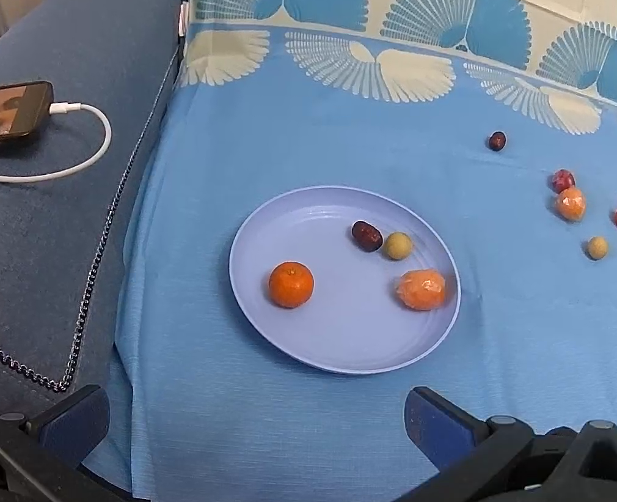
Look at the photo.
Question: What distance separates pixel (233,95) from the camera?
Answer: 58.0 cm

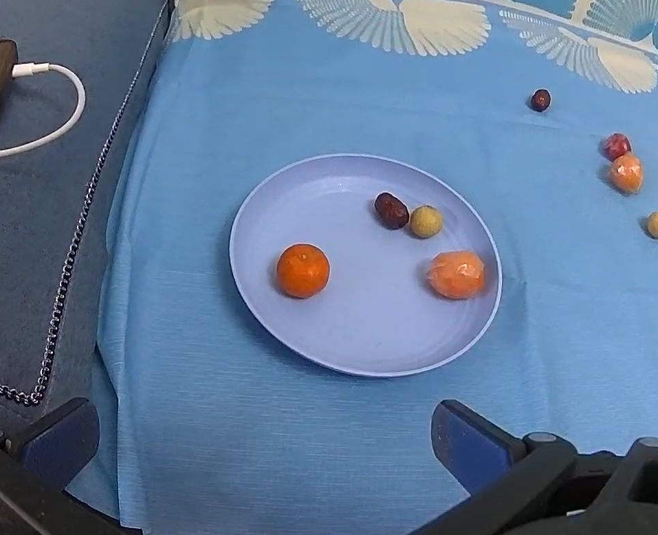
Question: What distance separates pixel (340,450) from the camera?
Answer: 29.6 cm

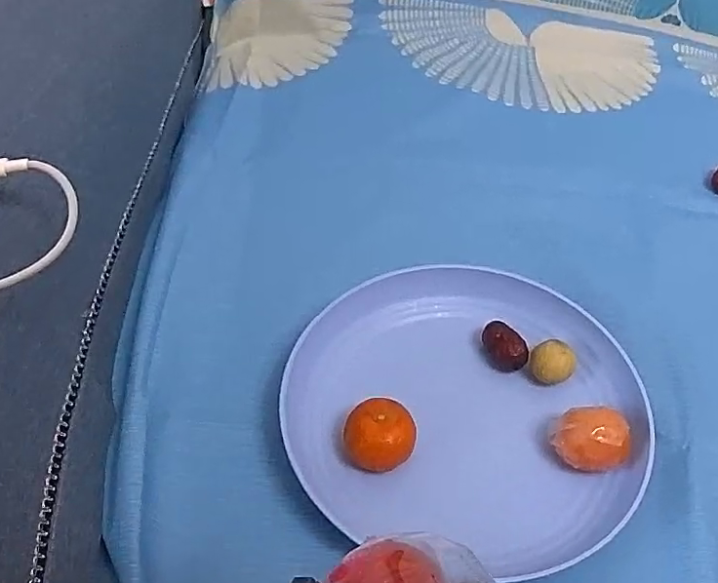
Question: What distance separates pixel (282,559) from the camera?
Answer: 32.5 cm

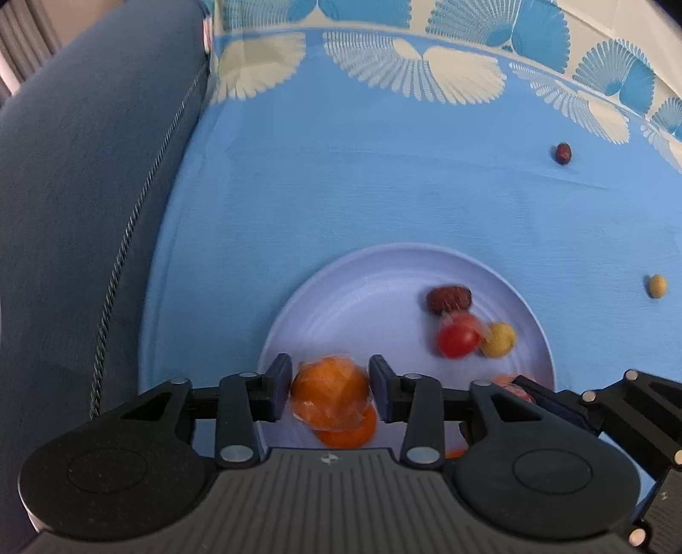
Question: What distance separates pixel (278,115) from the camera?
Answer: 30.9 cm

